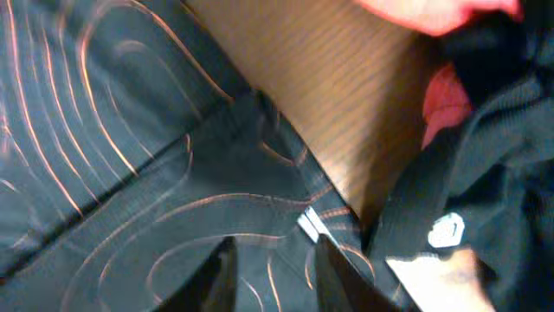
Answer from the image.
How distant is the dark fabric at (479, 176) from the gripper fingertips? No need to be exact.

Around 9 centimeters.

